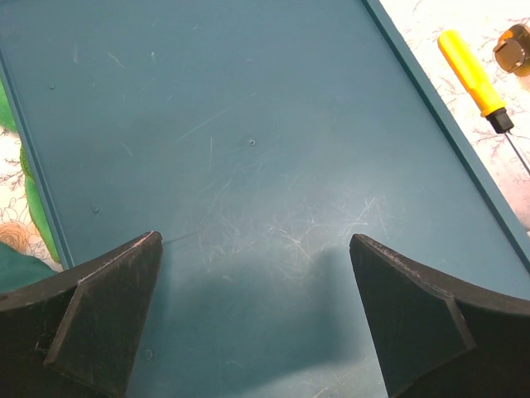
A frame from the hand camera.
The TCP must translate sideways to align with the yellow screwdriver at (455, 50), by 166 millimetres to the right.
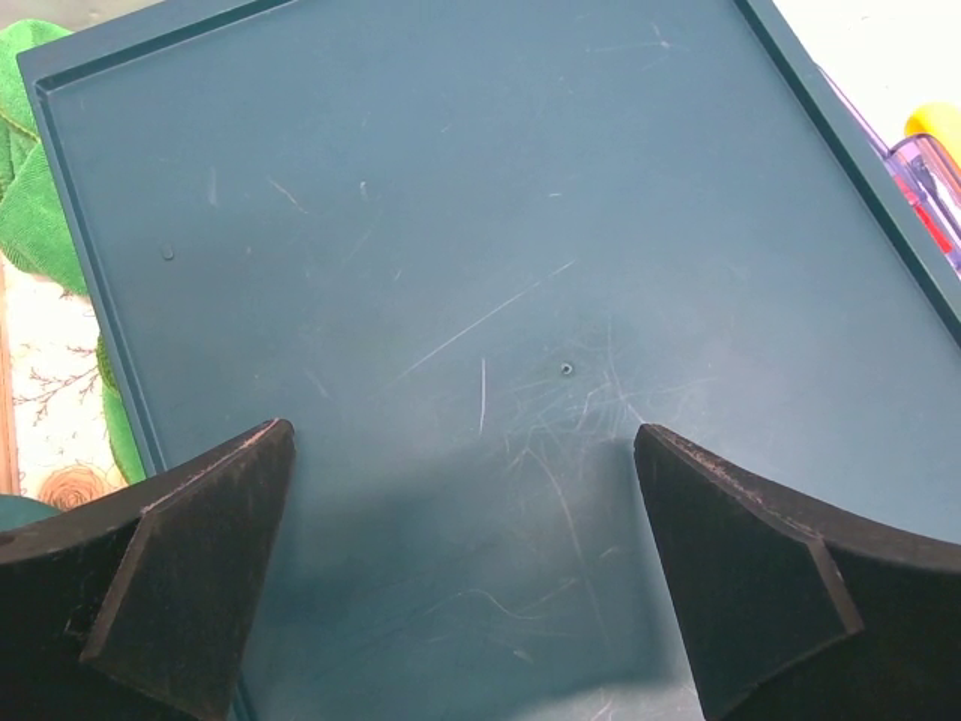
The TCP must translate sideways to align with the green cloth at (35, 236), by 229 millimetres to the left.
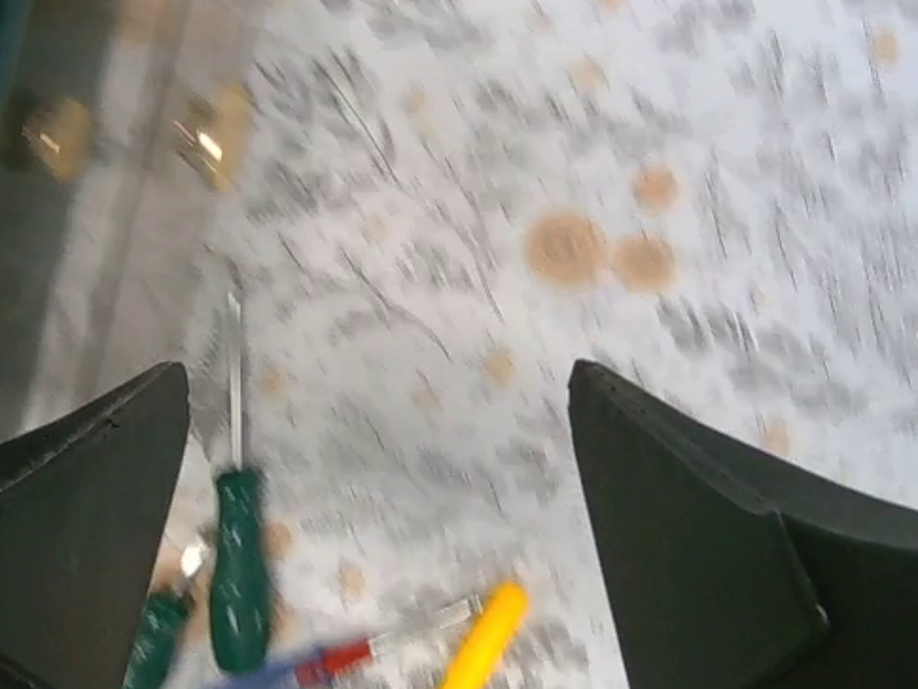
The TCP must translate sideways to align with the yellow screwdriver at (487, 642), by 50 millimetres to the right.
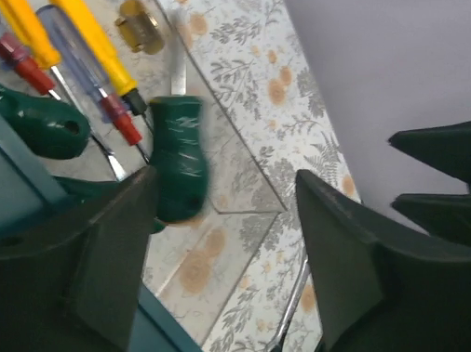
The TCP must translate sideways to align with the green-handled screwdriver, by 19 millimetres to the left.
